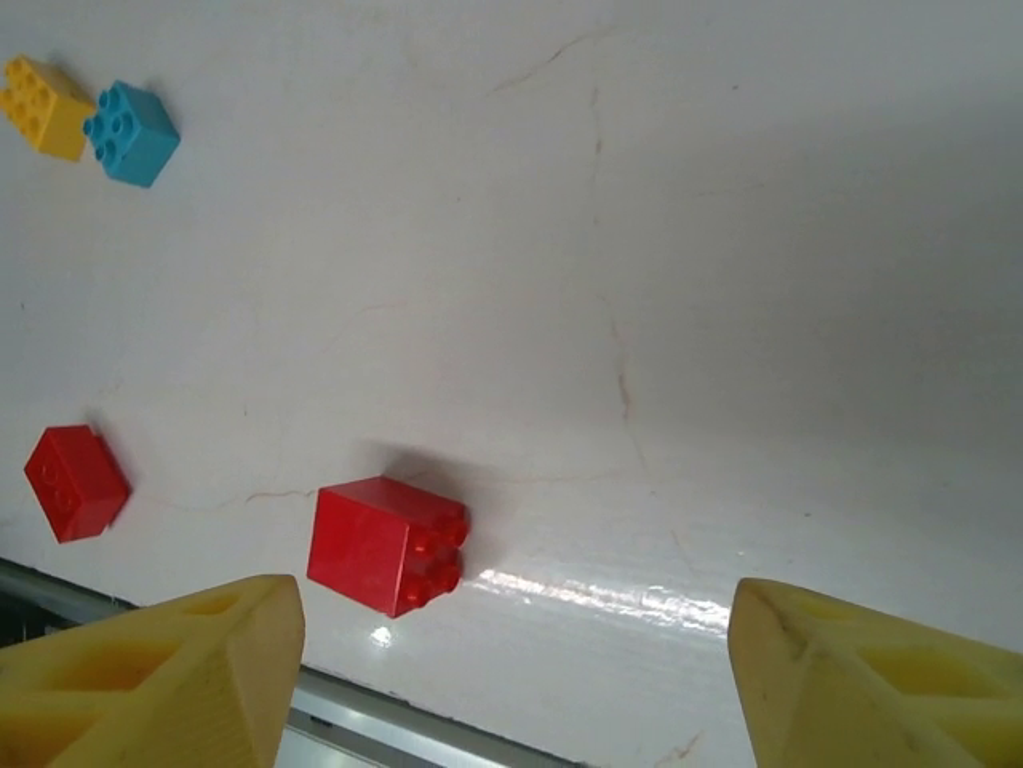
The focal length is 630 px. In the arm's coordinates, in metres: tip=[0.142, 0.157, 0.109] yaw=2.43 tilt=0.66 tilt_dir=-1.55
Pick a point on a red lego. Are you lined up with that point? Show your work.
Red lego: at (389, 536)
Where the gripper would land if it went straight down: (676, 502)
Error right in the picture: about -0.080 m
Error up in the picture: about -0.012 m
Picture right, in the arm's axes = (cos(yaw), sin(yaw)) = (cos(2.43), sin(2.43)) = (-0.757, 0.653)
Picture up, in the arm's axes = (-sin(yaw), cos(yaw)) = (-0.653, -0.757)
Move = error right * picture right + error up * picture up = -0.080 * (-0.757, 0.653) + (-0.012) * (-0.653, -0.757) = (0.068, -0.043) m
New position = tip + move = (0.142, 0.157) + (0.068, -0.043) = (0.210, 0.114) m
Length of the move = sqrt(0.068^2 + (-0.043)^2) = 0.080 m
Lined up (within 0.02 m)? 0.080 >= 0.02, so no
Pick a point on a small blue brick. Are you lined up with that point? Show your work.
Small blue brick: at (133, 135)
Where the gripper would land if it went straight down: (676, 502)
Error right in the picture: about -0.231 m
Error up in the picture: about 0.144 m
Picture right, in the arm's axes = (cos(yaw), sin(yaw)) = (cos(2.43), sin(2.43)) = (-0.757, 0.653)
Picture up, in the arm's axes = (-sin(yaw), cos(yaw)) = (-0.653, -0.757)
Move = error right * picture right + error up * picture up = -0.231 * (-0.757, 0.653) + 0.144 * (-0.653, -0.757) = (0.081, -0.260) m
New position = tip + move = (0.142, 0.157) + (0.081, -0.260) = (0.223, -0.103) m
Length of the move = sqrt(0.081^2 + (-0.260)^2) = 0.272 m
Lined up (within 0.02 m)? 0.272 >= 0.02, so no
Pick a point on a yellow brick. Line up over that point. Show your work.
Yellow brick: at (48, 108)
Where the gripper would land if it went straight down: (676, 502)
Error right in the picture: about -0.300 m
Error up in the picture: about 0.170 m
Picture right, in the arm's axes = (cos(yaw), sin(yaw)) = (cos(2.43), sin(2.43)) = (-0.757, 0.653)
Picture up, in the arm's axes = (-sin(yaw), cos(yaw)) = (-0.653, -0.757)
Move = error right * picture right + error up * picture up = -0.300 * (-0.757, 0.653) + 0.170 * (-0.653, -0.757) = (0.116, -0.325) m
New position = tip + move = (0.142, 0.157) + (0.116, -0.325) = (0.258, -0.168) m
Length of the move = sqrt(0.116^2 + (-0.325)^2) = 0.345 m
Lined up before moving (within 0.02 m)? 0.345 >= 0.02, so no
